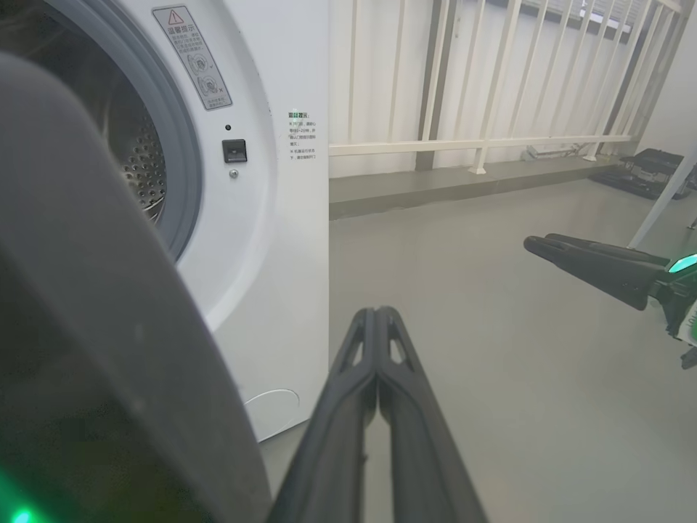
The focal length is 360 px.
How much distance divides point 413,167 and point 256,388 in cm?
133.8

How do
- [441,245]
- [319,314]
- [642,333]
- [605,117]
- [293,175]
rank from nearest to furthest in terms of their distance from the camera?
1. [293,175]
2. [319,314]
3. [642,333]
4. [441,245]
5. [605,117]

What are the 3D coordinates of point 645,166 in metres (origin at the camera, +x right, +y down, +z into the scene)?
(1.624, -0.519, 1.758)

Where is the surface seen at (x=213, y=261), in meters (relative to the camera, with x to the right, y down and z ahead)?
(-0.142, -0.001, 0.393)

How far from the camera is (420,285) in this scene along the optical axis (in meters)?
1.000

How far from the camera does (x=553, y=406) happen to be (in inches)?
25.50

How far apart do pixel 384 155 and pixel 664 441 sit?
126.6 cm

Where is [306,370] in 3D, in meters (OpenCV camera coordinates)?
(-0.060, 0.156, 0.526)

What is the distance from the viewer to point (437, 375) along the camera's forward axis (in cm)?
71.9

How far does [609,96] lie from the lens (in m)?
1.638

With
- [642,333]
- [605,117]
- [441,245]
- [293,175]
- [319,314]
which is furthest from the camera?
[605,117]

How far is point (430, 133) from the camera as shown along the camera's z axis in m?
1.419

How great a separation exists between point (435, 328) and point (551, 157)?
4.789 feet

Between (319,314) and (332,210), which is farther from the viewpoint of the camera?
(332,210)

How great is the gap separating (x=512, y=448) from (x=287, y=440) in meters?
0.371

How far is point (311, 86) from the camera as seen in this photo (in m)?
0.334

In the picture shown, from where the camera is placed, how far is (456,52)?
48.63 inches

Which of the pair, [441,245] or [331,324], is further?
[441,245]

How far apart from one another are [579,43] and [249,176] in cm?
170.4

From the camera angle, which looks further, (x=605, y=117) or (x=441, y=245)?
(x=605, y=117)

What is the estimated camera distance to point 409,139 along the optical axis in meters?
1.421

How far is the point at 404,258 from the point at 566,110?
3.899ft

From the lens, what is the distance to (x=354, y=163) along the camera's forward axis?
4.759 feet
